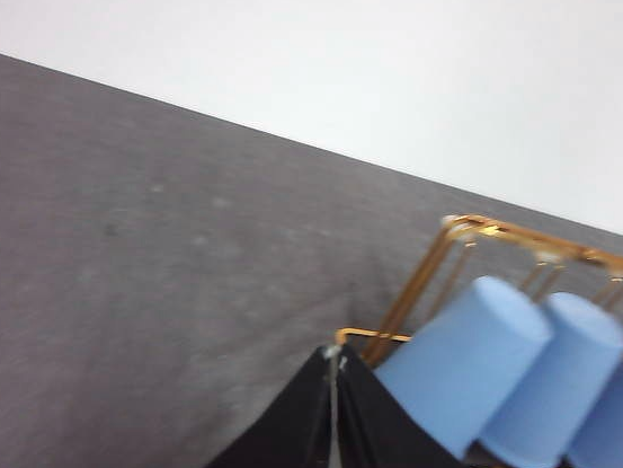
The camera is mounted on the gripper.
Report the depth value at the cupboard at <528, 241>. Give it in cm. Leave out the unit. 33
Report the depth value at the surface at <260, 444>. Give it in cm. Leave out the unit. 8
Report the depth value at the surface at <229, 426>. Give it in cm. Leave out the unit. 36
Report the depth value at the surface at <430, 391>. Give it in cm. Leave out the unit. 33
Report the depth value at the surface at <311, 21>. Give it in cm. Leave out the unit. 65
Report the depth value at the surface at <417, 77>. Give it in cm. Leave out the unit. 71
